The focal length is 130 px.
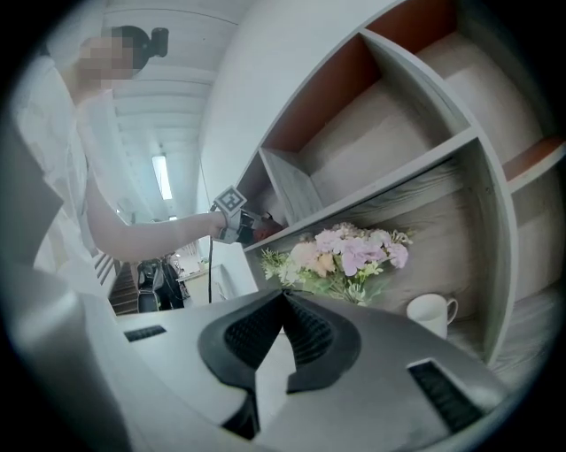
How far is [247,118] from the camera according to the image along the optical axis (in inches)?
21.52

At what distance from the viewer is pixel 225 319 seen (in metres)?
0.06

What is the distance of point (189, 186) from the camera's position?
2.41 m

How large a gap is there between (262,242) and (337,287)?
0.23 m

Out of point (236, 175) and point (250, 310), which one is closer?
point (250, 310)

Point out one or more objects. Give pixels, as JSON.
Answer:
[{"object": "white mug", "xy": [430, 311]}]

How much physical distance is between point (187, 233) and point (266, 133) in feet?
1.01

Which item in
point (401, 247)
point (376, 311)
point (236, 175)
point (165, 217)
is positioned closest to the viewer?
point (376, 311)

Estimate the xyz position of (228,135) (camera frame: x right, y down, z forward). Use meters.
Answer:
(-0.359, -0.598, 0.744)

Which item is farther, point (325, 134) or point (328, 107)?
point (325, 134)

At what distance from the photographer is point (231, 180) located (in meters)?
0.82

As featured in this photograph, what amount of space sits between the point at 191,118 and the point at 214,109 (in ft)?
2.56

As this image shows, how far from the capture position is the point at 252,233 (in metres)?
0.41

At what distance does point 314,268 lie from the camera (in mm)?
256

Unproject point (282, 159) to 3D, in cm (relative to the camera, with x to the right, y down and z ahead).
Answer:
(-0.2, -17.0, 31.8)

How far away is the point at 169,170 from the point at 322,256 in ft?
9.30

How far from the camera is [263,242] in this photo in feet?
1.24

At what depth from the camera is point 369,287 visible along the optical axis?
27.1 cm
